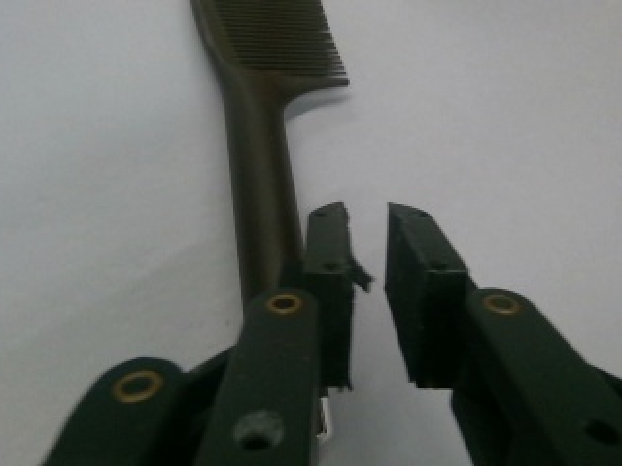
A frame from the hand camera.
Prompt: How far away from the viewer does the spot at (172, 327) sit? I need it in centimeters. Leave out the unit.
Response: 12.3

Prompt: How far away from the viewer does the spot at (113, 167) sit? I need it in centimeters. Leave out the unit.
Response: 14.0

Prompt: How far away from the viewer does the spot at (6, 350) sit? I need it in centimeters. Leave out the unit.
Response: 11.7

Prompt: How far away from the viewer does the spot at (411, 237) sit? I need it in centimeters. Leave out the unit.
Response: 8.9

Prompt: How far away from the viewer does the spot at (203, 189) sit? I need it in centimeters. Leave out the unit.
Response: 14.1

